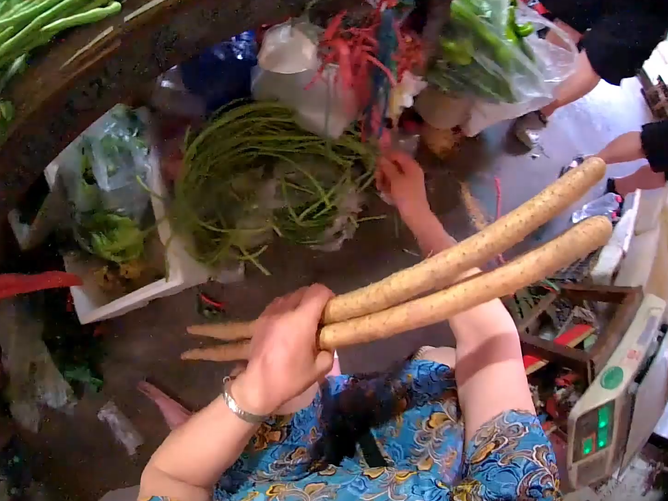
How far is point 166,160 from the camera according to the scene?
52.3cm

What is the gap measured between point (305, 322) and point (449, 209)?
73.9 cm

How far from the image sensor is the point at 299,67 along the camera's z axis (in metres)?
0.239

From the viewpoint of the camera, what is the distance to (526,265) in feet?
0.629

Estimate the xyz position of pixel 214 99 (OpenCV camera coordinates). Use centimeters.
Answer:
(-24.9, -32.0, 49.7)

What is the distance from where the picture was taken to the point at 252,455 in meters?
0.267

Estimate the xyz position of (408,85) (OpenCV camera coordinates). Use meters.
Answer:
(0.116, -0.246, 0.364)

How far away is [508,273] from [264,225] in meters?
0.577

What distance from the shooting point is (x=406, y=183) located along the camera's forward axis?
45.4 cm

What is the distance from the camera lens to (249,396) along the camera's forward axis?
24.0cm

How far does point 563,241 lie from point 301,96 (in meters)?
0.513

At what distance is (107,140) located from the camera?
0.442 metres

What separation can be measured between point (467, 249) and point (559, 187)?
0.313ft

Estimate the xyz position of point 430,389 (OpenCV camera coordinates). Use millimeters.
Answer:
(137, 194, 346)

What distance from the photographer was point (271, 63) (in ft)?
0.747

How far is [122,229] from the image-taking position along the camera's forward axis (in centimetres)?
52.1
